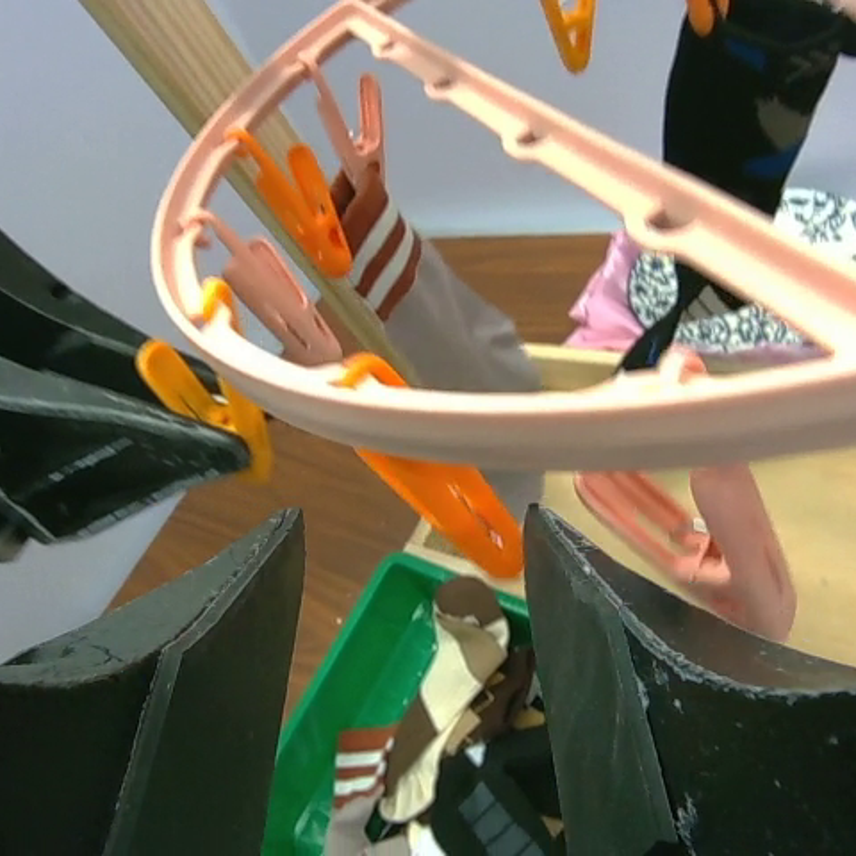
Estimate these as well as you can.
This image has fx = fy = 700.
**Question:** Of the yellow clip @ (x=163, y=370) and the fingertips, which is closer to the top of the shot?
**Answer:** The yellow clip @ (x=163, y=370) is nearer the top of the shot than the fingertips.

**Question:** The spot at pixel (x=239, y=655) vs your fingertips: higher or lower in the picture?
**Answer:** The spot at pixel (x=239, y=655) is lower in the picture.

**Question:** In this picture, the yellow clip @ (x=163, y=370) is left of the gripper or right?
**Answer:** My answer: left.

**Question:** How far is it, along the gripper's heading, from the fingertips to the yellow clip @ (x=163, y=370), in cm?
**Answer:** Approximately 7.0 cm.

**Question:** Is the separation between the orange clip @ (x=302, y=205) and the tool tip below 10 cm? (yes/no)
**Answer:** No

